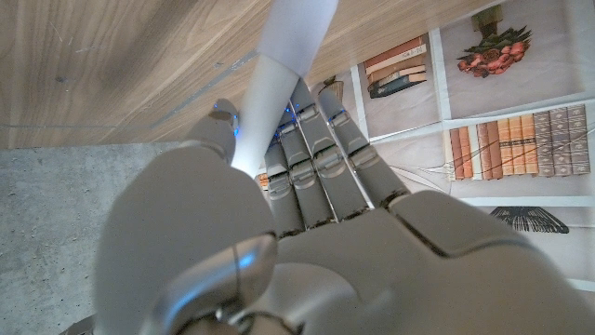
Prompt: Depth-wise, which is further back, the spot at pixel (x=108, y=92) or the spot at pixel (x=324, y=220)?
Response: The spot at pixel (x=108, y=92).

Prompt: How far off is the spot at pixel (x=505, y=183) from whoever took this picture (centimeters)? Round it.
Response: ~40 cm.

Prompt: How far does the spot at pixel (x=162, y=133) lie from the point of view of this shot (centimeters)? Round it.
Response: ~74 cm.

